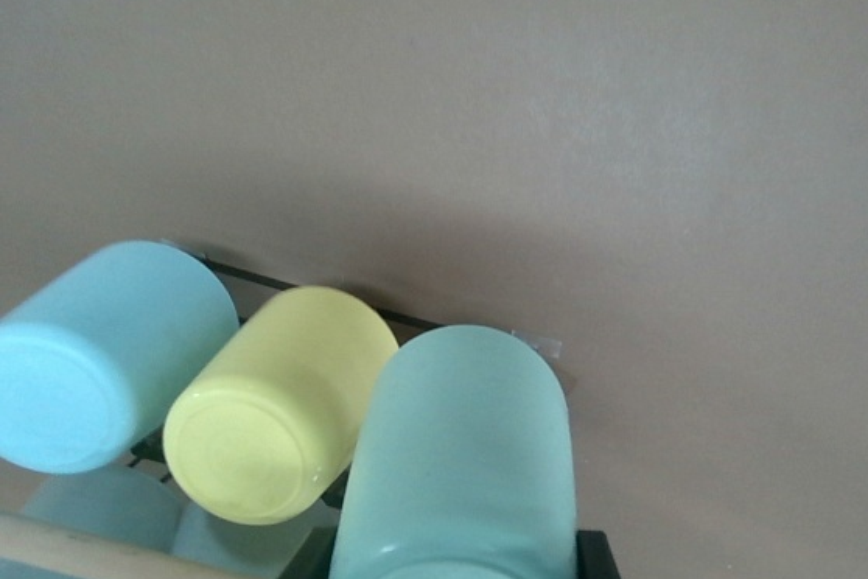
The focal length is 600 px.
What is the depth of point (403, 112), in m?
0.320
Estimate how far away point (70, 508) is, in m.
0.267
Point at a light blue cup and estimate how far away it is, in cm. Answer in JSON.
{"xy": [101, 349], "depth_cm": 20.3}
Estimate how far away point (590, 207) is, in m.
0.330
